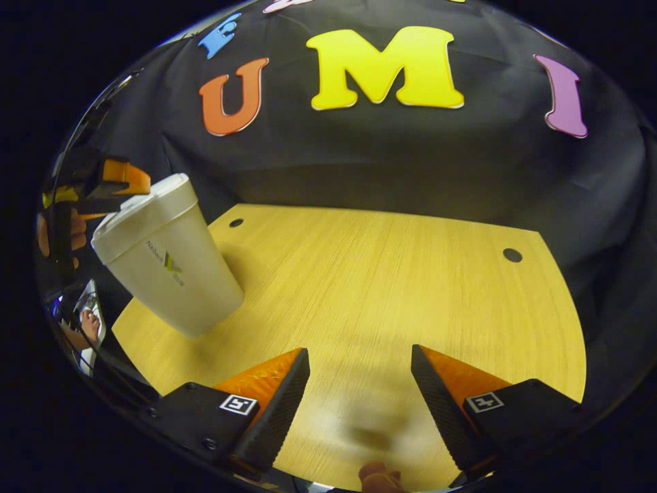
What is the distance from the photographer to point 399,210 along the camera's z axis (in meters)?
0.621

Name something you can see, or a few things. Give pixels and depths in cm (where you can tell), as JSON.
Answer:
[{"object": "white desktop bin", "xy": [168, 266]}, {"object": "wooden table", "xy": [387, 274], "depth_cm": 44.7}]

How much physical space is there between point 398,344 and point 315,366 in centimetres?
14.7

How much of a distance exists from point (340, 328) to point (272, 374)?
0.917 ft

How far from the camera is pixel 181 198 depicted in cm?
27.7

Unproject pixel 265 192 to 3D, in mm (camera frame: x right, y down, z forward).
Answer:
(-233, -221, 755)

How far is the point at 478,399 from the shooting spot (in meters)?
0.055

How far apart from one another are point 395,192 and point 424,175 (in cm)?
10.0

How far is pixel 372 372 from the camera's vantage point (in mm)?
292

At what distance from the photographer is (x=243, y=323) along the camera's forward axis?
0.425 m

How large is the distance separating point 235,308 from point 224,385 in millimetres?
406

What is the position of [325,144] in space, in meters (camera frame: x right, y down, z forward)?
(-0.018, -0.312, 0.539)

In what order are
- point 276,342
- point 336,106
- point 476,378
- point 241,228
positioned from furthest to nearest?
point 241,228 > point 336,106 > point 276,342 > point 476,378

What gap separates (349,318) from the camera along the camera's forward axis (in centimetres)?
38.2

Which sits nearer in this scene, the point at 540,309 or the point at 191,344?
the point at 540,309

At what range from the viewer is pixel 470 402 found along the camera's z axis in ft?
0.180

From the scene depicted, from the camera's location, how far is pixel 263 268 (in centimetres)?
55.3

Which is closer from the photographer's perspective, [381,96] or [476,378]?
[476,378]
